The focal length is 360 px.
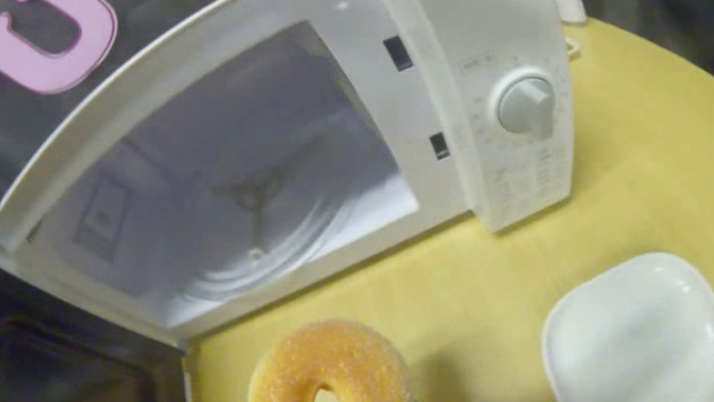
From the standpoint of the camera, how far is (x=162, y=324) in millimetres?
294

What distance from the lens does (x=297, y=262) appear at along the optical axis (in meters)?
0.293

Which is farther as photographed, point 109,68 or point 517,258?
point 109,68

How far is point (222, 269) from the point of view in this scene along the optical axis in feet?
1.052

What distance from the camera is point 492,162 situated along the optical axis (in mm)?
211

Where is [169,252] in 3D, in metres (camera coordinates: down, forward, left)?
(0.060, 0.363, 0.215)

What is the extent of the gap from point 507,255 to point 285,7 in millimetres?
249

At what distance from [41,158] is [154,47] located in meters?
0.103

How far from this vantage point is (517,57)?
0.157 m

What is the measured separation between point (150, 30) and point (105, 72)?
4.41 inches

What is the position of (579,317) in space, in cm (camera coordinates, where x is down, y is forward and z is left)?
(8.3, 20.3, -16.1)

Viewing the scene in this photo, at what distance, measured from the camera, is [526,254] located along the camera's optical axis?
25.9 cm

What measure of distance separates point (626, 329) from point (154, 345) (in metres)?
0.404

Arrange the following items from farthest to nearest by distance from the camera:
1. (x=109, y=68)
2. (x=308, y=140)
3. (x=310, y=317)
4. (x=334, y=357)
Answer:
(x=109, y=68) > (x=308, y=140) > (x=310, y=317) > (x=334, y=357)

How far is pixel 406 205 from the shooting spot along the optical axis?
28.5 cm

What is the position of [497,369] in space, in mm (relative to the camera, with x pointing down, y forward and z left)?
(128, 209, -103)

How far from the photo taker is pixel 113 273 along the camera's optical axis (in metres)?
0.273

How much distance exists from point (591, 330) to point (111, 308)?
0.389 m

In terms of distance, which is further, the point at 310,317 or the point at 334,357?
the point at 310,317

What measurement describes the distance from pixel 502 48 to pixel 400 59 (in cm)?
5.6

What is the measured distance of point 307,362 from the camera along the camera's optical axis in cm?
12.3

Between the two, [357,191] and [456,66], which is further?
[357,191]

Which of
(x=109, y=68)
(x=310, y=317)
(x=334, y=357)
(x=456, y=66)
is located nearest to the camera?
(x=334, y=357)
